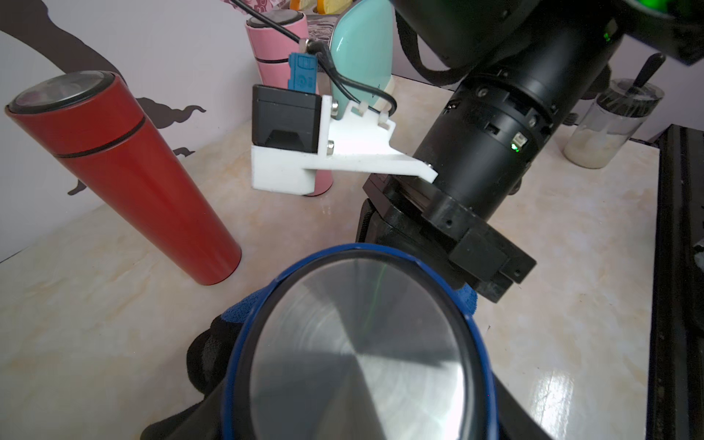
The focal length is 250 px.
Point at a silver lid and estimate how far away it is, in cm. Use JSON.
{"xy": [358, 369], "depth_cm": 6.4}
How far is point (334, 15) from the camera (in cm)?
36.0
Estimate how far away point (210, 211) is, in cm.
27.0
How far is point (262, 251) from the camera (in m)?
0.336
